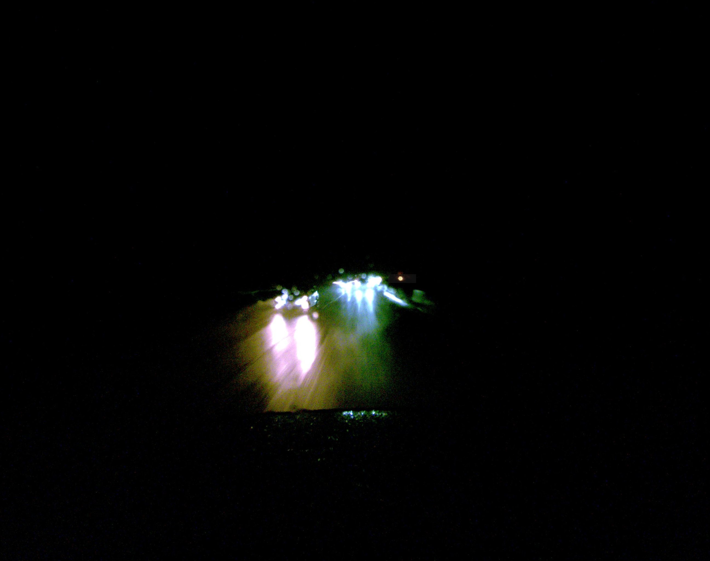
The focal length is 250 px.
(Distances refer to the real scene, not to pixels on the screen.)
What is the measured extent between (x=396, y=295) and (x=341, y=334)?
13.9 metres

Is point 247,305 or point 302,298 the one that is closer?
point 302,298

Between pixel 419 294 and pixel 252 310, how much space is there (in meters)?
9.96

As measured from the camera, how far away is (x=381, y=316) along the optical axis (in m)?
11.3

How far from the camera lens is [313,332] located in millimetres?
8308

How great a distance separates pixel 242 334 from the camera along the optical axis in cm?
828

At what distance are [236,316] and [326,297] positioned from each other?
12514 mm

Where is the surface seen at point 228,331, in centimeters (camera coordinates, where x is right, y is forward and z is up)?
(-460, 897, -171)

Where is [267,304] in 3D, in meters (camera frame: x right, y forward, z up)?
(-6.79, 19.01, -1.60)

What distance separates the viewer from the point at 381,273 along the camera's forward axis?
428 centimetres

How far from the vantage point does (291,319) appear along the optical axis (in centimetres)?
1173

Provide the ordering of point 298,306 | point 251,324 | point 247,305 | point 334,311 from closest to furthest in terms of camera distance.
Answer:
point 251,324 < point 298,306 < point 334,311 < point 247,305

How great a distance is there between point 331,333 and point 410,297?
27.2 feet

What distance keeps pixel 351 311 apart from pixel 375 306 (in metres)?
2.76

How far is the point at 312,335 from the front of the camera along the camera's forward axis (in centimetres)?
770

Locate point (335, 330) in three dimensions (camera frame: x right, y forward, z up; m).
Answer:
(-0.70, 8.38, -1.59)

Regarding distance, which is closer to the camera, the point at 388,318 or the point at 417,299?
the point at 388,318

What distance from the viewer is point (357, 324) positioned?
927 centimetres

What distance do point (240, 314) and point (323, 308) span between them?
15.3 feet

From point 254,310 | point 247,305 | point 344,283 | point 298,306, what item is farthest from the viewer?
point 344,283

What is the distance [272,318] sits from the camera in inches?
465

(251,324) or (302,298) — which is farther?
(302,298)

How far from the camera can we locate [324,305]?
652 inches
